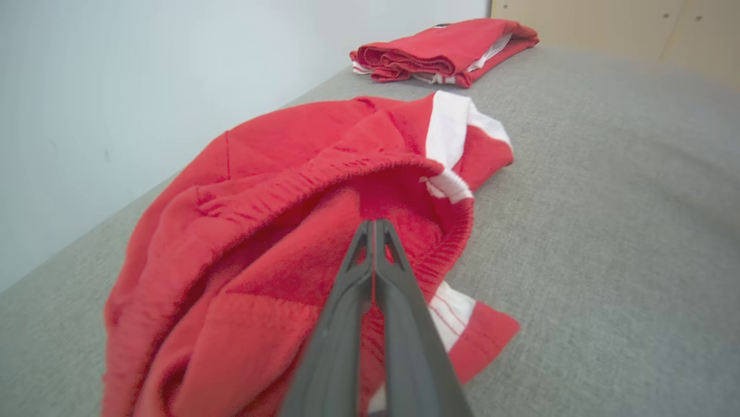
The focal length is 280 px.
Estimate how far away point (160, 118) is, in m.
0.376
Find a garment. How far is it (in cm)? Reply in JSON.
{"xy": [451, 52], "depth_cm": 27.3}
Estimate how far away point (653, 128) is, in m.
0.224
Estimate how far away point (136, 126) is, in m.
0.357
